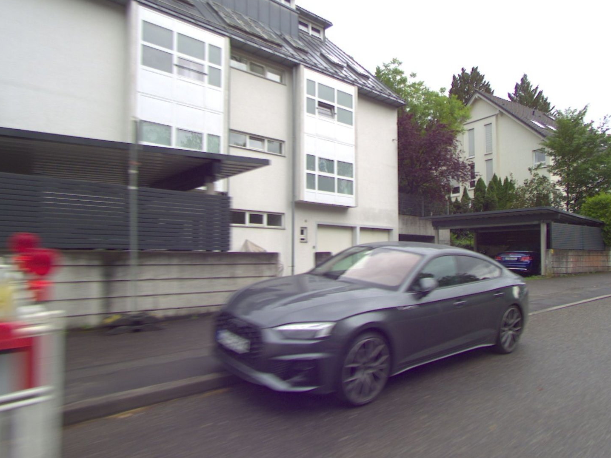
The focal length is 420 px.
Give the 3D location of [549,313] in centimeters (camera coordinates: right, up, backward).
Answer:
(521, -164, -822)

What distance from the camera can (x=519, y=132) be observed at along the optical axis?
30585 millimetres

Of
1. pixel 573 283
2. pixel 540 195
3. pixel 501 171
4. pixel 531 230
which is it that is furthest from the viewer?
pixel 501 171

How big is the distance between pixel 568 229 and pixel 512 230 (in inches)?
224

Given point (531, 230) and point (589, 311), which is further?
point (531, 230)

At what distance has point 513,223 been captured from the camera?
1751 centimetres

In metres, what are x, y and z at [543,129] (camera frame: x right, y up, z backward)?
(17.48, 6.62, -28.46)

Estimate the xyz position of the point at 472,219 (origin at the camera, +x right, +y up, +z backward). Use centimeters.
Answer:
(828, 43, -1893)

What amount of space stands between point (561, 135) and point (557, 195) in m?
3.27

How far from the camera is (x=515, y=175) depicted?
25235mm

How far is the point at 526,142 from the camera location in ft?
98.6

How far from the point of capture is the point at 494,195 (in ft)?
85.2

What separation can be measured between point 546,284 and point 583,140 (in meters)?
12.6

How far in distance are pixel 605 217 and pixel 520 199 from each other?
28.2ft

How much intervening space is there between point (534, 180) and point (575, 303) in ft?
59.5

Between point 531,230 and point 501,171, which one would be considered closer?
point 531,230

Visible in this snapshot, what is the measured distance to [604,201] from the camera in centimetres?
1844

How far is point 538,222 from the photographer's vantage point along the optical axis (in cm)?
1672

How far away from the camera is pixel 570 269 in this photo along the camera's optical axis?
1588cm

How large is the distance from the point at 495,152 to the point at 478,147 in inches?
68.1

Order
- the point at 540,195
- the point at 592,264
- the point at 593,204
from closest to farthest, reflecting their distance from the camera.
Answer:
the point at 592,264
the point at 593,204
the point at 540,195

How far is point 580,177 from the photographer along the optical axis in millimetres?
21761

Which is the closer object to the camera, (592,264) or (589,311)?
(589,311)
